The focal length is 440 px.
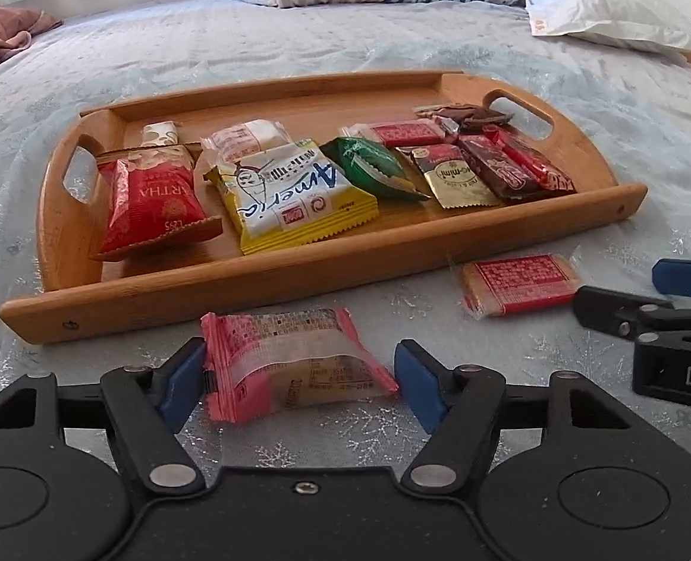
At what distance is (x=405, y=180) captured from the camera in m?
0.238

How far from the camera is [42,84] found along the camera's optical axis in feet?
1.620

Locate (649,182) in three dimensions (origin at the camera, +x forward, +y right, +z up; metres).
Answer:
(0.291, 0.248, 0.072)

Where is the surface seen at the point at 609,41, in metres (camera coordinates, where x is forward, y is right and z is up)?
(0.778, 0.623, 0.523)

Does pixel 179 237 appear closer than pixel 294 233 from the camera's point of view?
Yes

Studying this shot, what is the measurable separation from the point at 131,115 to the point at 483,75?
35.3 cm

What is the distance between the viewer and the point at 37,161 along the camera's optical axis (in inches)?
10.86

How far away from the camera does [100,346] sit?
16.6 centimetres

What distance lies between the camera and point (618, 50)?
77.5 cm

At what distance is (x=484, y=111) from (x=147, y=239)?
0.264 meters

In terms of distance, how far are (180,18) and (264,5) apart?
0.793 feet

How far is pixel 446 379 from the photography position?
106 millimetres

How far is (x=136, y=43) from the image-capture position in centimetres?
65.6

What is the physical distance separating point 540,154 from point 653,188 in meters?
0.114

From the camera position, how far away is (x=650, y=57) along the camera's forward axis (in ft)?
2.578

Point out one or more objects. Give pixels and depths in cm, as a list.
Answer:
- wooden tray [321,270]: 18.5 cm
- white pillow [612,10]: 73.2 cm
- red cracker pack [519,284]: 19.7 cm
- pink-edged pastry pack [297,364]: 13.7 cm

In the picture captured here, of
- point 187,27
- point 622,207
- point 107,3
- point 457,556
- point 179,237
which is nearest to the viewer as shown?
point 457,556

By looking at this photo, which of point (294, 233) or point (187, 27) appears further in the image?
point (187, 27)
